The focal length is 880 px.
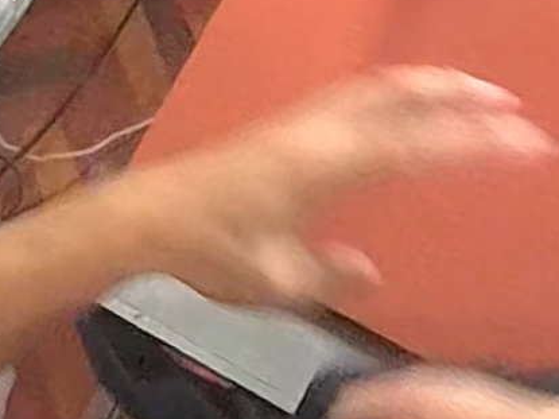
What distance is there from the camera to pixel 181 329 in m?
0.610

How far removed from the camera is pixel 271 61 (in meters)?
0.673

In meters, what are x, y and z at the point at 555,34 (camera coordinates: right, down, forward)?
(0.196, -0.132, 0.723)

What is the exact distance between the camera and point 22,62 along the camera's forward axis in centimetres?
170.9

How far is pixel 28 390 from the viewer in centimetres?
139.4

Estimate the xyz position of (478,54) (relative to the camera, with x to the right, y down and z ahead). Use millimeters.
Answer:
(140, -117, 708)

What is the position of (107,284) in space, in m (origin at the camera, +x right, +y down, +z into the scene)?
(-0.078, 0.035, 0.398)

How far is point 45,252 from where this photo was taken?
0.386 meters

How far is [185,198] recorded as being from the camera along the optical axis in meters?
0.385

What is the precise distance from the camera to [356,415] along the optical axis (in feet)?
0.930

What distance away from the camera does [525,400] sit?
27.8 cm

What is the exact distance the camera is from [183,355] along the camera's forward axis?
609mm
